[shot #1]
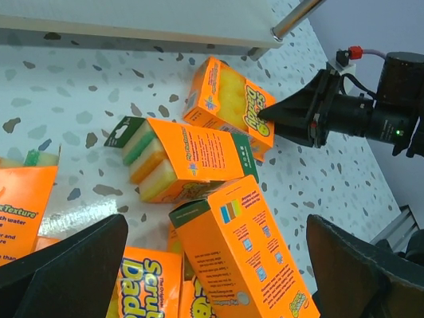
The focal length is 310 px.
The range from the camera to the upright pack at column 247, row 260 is 27 cm.
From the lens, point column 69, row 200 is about 31 cm away.
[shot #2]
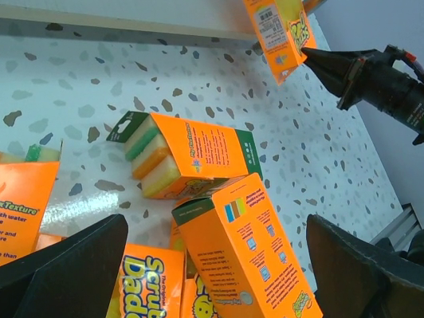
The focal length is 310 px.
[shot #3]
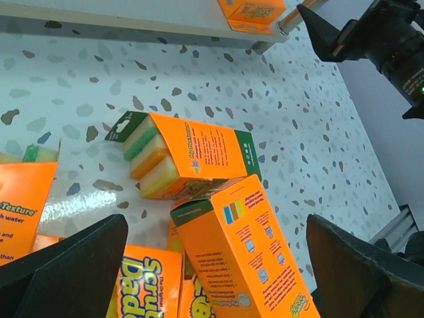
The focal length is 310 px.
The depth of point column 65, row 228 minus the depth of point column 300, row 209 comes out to -21 cm.
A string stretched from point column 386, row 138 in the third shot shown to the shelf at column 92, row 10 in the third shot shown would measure 72 cm.
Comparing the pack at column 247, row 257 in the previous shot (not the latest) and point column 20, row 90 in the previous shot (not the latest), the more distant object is point column 20, row 90 in the previous shot (not the latest).
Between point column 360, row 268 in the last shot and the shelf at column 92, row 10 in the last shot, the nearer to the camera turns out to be point column 360, row 268 in the last shot.
